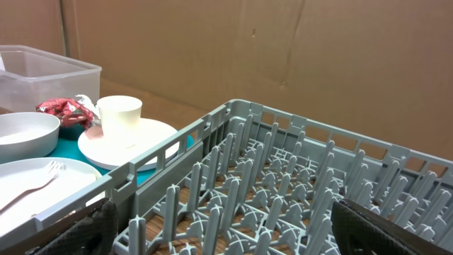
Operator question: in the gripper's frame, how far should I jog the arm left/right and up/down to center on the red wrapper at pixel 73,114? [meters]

left: 0.279 m / down: 0.082 m

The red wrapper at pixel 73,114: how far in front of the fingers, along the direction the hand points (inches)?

12.4 in

